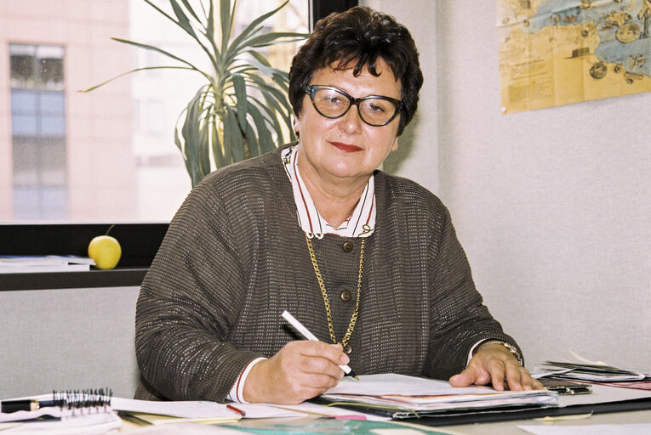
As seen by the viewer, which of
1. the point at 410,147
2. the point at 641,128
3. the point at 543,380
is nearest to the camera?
the point at 543,380

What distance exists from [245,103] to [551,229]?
93 cm

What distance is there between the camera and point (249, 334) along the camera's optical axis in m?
1.44

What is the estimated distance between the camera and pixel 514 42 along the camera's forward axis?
211 centimetres

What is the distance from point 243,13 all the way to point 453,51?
0.72 metres

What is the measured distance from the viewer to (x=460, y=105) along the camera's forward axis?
239 cm

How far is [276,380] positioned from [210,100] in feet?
4.97

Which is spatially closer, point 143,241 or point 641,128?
point 641,128

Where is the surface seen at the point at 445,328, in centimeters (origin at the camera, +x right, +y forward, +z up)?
(27, 163, -25)

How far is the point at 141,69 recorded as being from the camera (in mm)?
2113

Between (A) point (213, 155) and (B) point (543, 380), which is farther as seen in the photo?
(A) point (213, 155)

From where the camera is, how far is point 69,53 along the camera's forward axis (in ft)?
7.36

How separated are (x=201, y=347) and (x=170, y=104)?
4.40 ft

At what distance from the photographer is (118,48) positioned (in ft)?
7.59

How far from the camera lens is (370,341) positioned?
4.99ft

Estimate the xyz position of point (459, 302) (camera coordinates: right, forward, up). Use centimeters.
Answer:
(30, 164, -19)

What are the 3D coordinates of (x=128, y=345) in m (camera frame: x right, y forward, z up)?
(-0.61, 2.26, -0.40)

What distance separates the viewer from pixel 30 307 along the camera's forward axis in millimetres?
2119

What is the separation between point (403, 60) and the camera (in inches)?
62.5

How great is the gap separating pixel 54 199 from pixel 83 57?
1.48ft

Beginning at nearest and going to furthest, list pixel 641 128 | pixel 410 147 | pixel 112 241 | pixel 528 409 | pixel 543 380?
pixel 528 409 < pixel 543 380 < pixel 641 128 < pixel 112 241 < pixel 410 147

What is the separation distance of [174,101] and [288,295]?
1.15 metres
